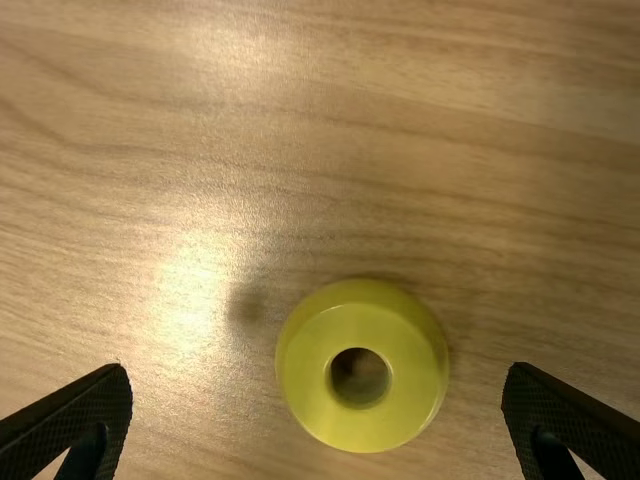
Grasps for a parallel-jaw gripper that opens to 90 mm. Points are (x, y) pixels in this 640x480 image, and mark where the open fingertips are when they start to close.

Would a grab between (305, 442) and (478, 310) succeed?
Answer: Yes

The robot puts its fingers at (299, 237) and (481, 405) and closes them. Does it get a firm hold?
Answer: Yes

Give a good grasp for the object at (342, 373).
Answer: [[246, 340], [482, 361]]

